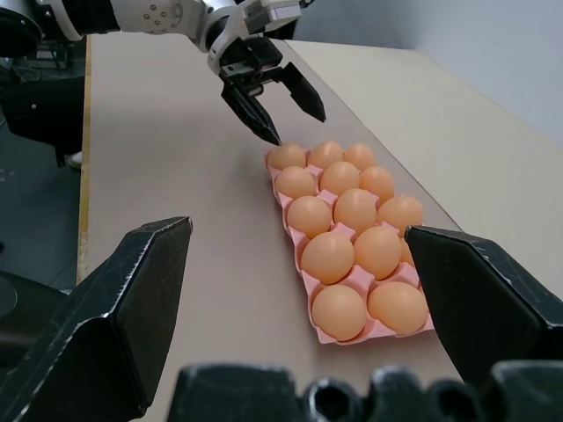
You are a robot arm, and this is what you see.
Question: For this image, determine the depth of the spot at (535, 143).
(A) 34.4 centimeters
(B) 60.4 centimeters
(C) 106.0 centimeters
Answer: (B) 60.4 centimeters

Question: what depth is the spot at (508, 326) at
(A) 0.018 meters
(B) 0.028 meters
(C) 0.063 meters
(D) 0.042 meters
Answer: (C) 0.063 meters

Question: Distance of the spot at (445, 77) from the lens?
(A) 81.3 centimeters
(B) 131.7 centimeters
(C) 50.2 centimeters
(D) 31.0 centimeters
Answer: (A) 81.3 centimeters

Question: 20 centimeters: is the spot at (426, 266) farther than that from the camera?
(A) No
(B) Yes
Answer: (A) No

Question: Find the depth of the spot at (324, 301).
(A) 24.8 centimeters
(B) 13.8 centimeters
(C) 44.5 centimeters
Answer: (A) 24.8 centimeters

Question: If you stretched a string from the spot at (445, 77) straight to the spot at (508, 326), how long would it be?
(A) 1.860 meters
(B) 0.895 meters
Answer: (B) 0.895 meters

